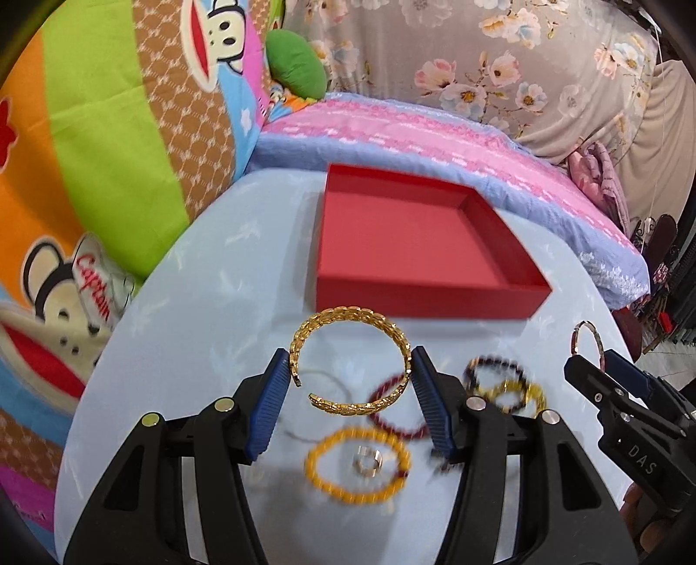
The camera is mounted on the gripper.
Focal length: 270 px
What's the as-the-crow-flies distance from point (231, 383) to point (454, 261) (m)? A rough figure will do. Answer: about 0.28 meters
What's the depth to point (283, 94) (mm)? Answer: about 671 millimeters
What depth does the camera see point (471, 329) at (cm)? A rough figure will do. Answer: about 24 centimeters
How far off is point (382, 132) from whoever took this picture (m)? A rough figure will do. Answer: about 0.60 meters
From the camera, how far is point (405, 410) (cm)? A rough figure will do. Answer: about 18 centimeters
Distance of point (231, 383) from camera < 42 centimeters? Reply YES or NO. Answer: YES
